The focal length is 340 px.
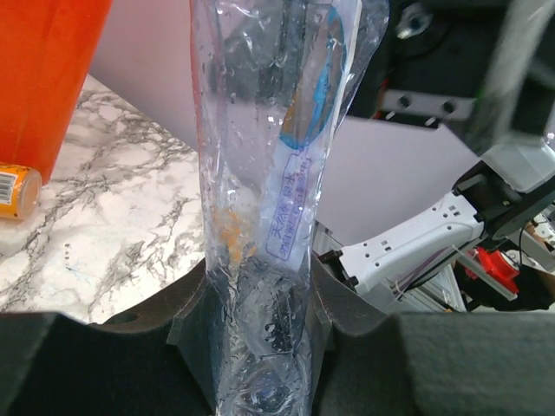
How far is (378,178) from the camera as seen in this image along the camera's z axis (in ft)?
2.41

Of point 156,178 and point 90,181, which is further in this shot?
point 156,178

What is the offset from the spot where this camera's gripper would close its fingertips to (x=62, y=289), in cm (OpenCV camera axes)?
(-24.9, 7.1, 24.6)

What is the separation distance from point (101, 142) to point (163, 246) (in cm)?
23.5

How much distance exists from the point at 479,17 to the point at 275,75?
117mm

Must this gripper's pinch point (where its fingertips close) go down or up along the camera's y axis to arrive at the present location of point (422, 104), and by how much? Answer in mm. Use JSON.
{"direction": "up", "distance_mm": 70}

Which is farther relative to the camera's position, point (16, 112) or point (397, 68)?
point (16, 112)

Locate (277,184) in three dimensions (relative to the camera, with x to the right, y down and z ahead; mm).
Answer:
(-1, -8, 95)

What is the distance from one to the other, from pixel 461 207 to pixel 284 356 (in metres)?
0.42

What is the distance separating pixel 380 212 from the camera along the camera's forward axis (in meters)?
0.77

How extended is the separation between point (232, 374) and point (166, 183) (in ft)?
1.82

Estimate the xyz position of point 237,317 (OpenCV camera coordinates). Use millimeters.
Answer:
(-14, 33, 108)

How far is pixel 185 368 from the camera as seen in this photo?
0.248ft

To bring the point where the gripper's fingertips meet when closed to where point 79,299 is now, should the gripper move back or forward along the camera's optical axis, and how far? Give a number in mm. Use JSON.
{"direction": "forward", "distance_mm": 249}

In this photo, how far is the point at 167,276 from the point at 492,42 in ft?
1.51

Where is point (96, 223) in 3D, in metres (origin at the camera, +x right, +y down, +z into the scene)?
(-0.262, 0.016, 0.482)

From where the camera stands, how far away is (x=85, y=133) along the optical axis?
590 mm

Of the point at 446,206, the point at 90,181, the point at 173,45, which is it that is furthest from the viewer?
the point at 173,45

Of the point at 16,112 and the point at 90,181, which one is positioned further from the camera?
the point at 90,181

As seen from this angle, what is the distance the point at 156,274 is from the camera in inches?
19.00

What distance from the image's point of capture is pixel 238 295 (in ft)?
0.35

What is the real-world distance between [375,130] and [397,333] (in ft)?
2.27

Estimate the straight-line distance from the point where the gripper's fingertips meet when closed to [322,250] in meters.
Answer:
0.63

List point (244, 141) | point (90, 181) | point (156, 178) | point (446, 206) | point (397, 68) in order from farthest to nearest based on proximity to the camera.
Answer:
1. point (156, 178)
2. point (90, 181)
3. point (446, 206)
4. point (397, 68)
5. point (244, 141)

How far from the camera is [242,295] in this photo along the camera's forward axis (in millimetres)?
106

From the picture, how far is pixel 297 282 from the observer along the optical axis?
4.25 inches

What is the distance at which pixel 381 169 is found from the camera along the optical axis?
28.44 inches
